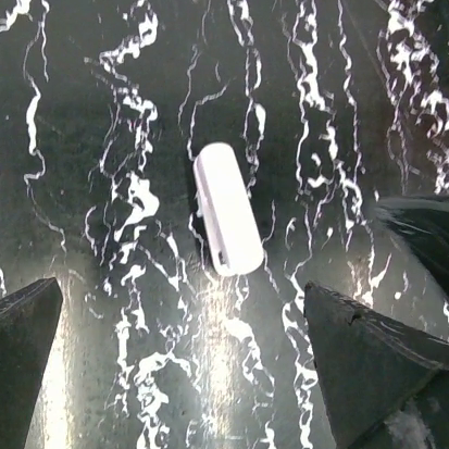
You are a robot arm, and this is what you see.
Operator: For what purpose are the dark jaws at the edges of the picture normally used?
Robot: Grasping and holding objects
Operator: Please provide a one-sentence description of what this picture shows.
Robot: A small, pale, oblong object lies on a glossy black surface with white marble-like veins, with dark gripper fingers visible at the edges.
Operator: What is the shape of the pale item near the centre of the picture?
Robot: Elongated with rounded ends
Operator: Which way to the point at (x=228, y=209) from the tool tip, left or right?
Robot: Right
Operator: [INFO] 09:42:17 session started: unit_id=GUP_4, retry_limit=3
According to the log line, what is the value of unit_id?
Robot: GUP_4
